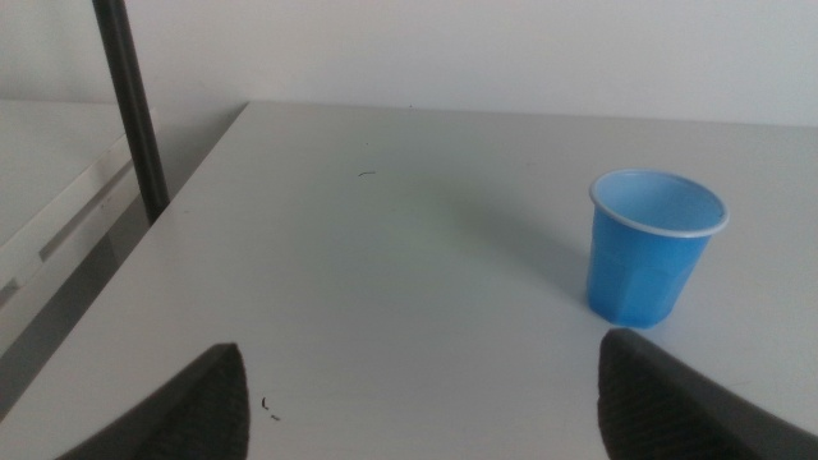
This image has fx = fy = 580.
How long do you think the cup is? approx. 9.3 cm
Tell me which of the dark upright pole and the cup is more distant from the lens. the dark upright pole
